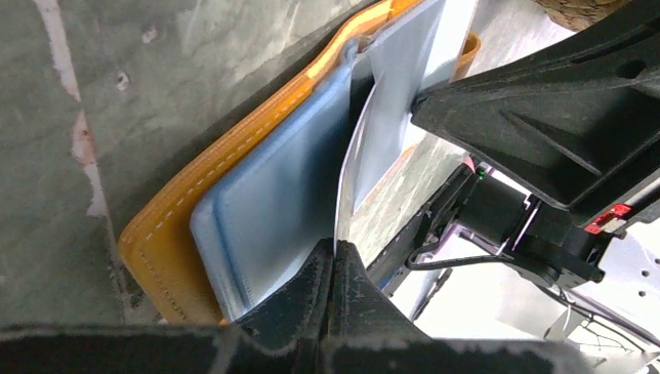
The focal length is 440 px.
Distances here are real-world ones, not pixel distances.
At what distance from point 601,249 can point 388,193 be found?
0.835 feet

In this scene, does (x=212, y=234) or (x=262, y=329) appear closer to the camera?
(x=262, y=329)

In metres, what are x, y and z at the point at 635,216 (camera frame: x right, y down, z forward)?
(0.126, 0.012, 0.173)

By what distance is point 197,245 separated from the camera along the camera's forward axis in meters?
0.101

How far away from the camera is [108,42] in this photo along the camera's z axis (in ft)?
0.236

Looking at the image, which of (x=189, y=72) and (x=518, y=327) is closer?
(x=189, y=72)

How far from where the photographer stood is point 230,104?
0.103 m

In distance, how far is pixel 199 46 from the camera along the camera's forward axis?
87 mm

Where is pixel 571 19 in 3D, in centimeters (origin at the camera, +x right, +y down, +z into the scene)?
(14.0, -9.7, 24.9)

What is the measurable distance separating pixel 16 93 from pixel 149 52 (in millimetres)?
22

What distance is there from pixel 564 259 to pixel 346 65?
348 millimetres

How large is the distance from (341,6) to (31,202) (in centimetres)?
8.6

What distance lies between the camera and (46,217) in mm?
79

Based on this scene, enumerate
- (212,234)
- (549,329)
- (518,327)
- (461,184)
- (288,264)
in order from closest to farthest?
(212,234)
(288,264)
(461,184)
(549,329)
(518,327)

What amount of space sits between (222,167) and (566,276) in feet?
1.267

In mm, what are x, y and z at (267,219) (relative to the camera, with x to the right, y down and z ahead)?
(-16, 9, 118)

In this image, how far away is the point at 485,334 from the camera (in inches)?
44.50

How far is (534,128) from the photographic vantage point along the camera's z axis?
0.175 meters

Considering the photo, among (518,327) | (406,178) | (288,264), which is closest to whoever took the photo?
(288,264)

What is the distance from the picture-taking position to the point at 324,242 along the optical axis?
0.448 feet

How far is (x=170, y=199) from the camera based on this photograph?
95mm

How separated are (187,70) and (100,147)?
0.021 meters

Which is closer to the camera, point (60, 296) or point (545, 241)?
point (60, 296)
